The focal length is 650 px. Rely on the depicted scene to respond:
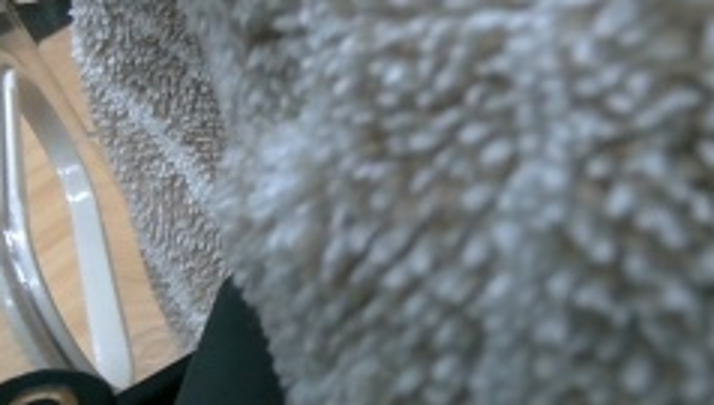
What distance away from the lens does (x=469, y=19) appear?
52 mm

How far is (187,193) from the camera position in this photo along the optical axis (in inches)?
4.68

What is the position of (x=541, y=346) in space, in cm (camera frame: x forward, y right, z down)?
(5.0, 1.4, 1.1)

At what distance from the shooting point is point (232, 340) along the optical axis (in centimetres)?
7.2

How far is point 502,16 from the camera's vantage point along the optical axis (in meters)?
0.051

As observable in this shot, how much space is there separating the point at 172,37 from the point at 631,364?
8.8 cm

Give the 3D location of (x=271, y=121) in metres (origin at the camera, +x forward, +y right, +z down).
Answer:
(0.062, -0.008, -0.008)

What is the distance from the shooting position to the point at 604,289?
4.8 cm

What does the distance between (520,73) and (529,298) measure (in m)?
0.017

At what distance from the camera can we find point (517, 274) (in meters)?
0.050

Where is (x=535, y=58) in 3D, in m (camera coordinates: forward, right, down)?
(0.050, 0.014, -0.011)

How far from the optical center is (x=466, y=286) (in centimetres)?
5.1

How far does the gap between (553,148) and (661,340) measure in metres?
0.016

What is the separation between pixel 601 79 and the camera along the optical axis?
4.8 cm

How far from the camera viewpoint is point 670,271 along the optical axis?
0.047 m
